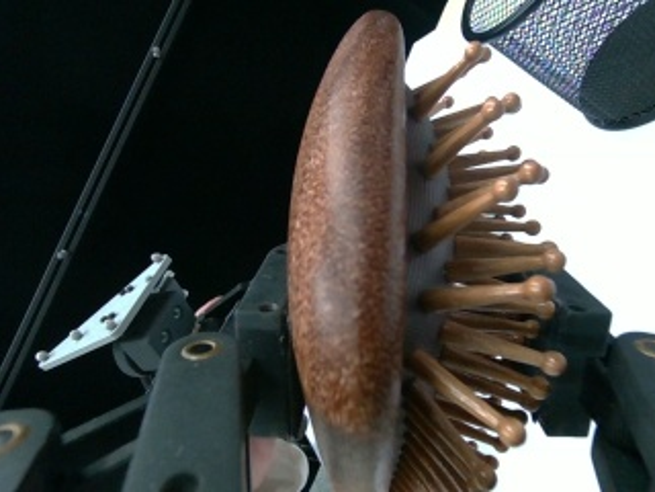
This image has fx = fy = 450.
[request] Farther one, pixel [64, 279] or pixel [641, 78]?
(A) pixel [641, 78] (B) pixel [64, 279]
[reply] B
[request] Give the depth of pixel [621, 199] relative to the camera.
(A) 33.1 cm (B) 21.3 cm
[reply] B
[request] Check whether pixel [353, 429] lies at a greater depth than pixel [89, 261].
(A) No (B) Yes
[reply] A
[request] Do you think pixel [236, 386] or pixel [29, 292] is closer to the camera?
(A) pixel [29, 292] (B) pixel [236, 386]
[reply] B
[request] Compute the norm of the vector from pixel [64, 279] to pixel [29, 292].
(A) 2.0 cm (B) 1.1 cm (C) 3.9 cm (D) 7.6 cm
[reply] D
